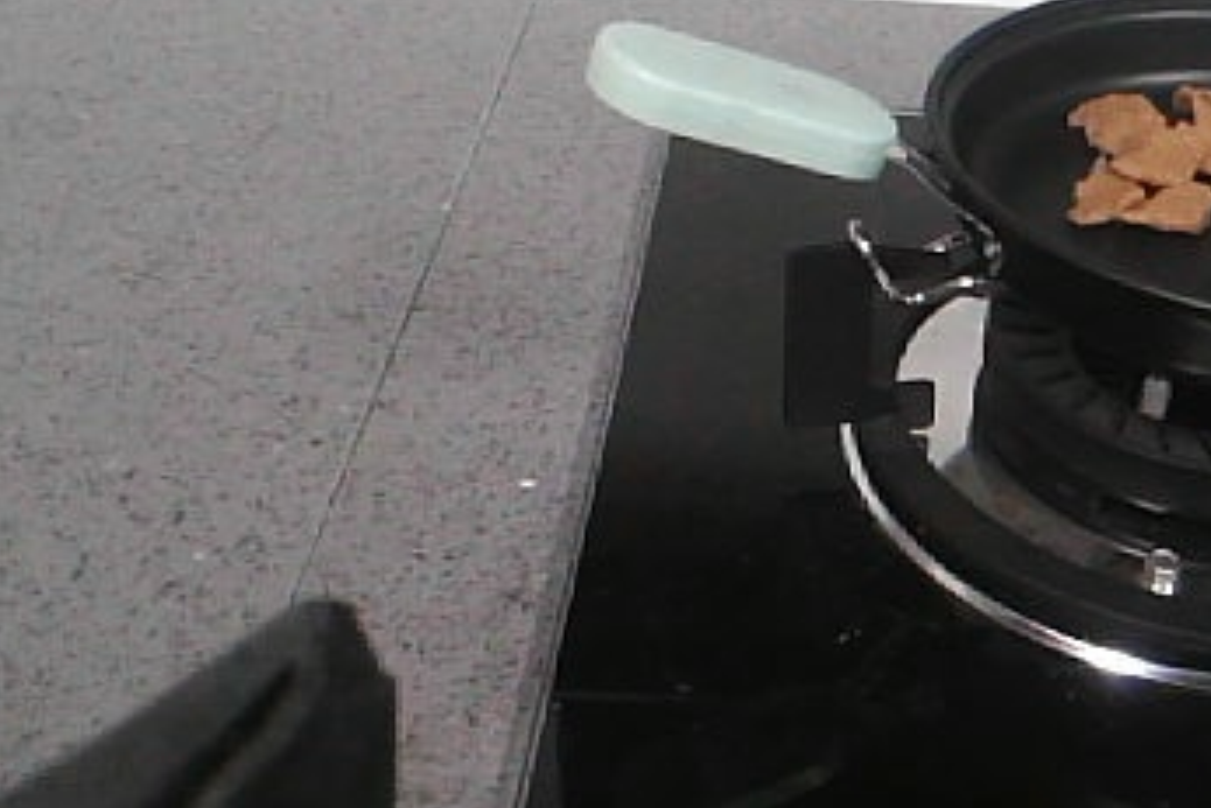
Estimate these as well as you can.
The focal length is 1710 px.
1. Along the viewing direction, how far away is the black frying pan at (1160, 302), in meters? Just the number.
0.331
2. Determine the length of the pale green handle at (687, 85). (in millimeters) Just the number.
64
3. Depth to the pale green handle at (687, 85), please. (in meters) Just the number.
0.330
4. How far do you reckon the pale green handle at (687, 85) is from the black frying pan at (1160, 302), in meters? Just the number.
0.100
